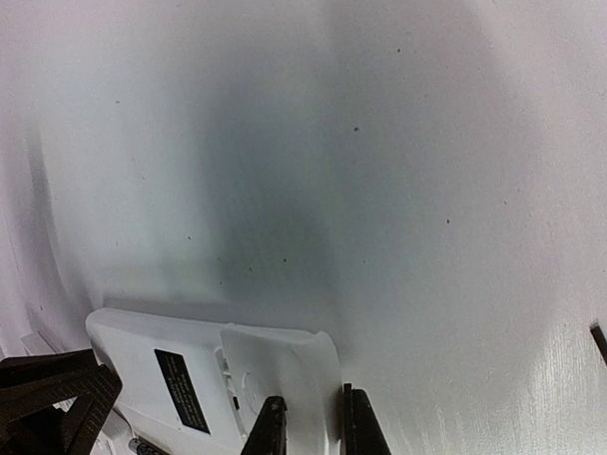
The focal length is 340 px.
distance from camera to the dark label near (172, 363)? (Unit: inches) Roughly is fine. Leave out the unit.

4

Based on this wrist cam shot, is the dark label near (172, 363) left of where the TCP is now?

Yes

